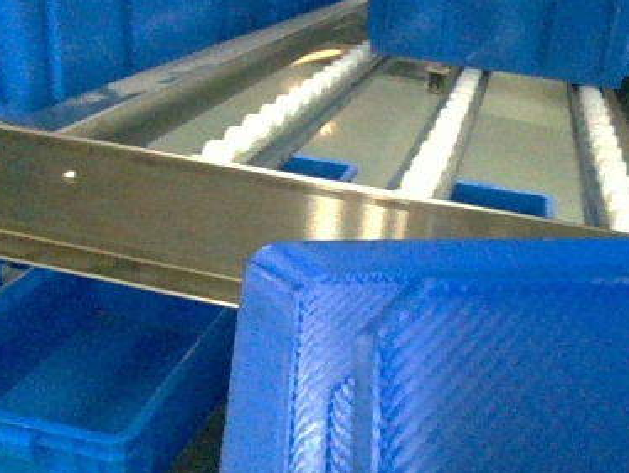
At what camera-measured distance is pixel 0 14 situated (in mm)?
477

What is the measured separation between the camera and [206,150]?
50.1 cm

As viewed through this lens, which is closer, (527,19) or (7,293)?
(527,19)

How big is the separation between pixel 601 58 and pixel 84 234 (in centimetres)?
59.7

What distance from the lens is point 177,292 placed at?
45.2 centimetres

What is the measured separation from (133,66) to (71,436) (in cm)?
39.3

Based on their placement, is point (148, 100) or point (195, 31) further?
point (195, 31)

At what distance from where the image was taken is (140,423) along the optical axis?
765 millimetres

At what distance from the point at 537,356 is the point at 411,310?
14 millimetres

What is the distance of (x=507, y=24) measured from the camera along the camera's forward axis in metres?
0.774

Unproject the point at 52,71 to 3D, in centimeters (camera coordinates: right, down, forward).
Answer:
(-18.7, -12.0, 51.3)

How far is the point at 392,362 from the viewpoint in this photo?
6.8 cm

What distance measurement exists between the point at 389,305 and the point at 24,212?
0.432 meters

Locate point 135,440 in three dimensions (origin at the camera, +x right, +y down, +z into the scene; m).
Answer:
(-0.186, 0.215, 0.751)

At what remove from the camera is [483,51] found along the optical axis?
2.621 ft

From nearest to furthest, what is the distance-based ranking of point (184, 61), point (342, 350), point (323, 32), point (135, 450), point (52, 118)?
point (342, 350) → point (52, 118) → point (184, 61) → point (135, 450) → point (323, 32)

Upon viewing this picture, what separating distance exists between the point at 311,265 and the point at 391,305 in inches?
0.42

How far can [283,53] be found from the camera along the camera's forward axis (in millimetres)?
805

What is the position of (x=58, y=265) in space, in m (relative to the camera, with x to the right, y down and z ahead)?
(-0.166, 0.018, 0.469)

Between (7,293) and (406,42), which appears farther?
(7,293)

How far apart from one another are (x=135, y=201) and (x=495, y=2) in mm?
528

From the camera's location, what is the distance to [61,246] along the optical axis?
1.514ft

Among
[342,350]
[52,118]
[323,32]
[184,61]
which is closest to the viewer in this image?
[342,350]
